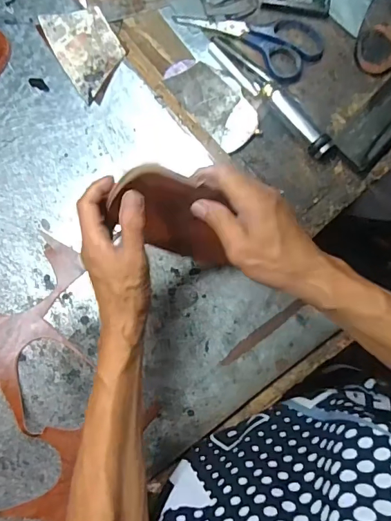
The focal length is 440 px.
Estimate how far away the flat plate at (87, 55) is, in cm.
52.5
